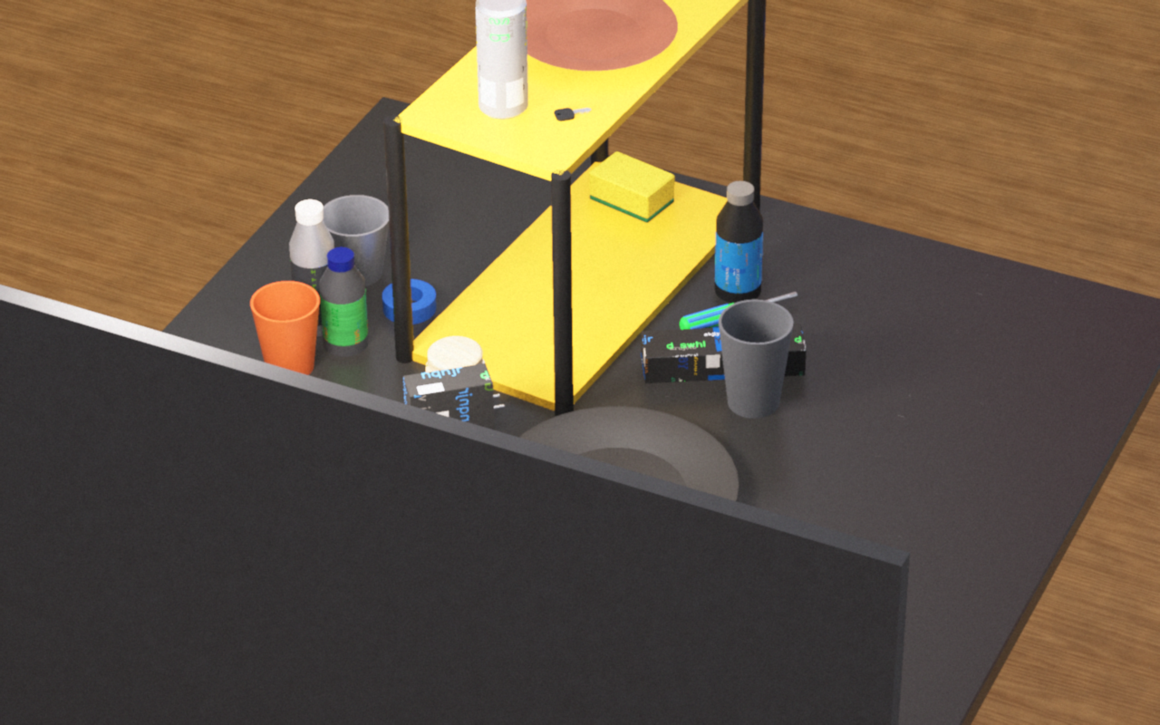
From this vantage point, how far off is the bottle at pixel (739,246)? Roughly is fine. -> 13 ft
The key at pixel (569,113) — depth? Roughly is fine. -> 12 ft
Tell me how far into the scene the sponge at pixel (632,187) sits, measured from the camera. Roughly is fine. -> 13 ft
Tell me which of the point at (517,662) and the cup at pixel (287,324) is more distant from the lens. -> the cup at pixel (287,324)
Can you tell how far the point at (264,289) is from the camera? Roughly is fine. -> 12 ft
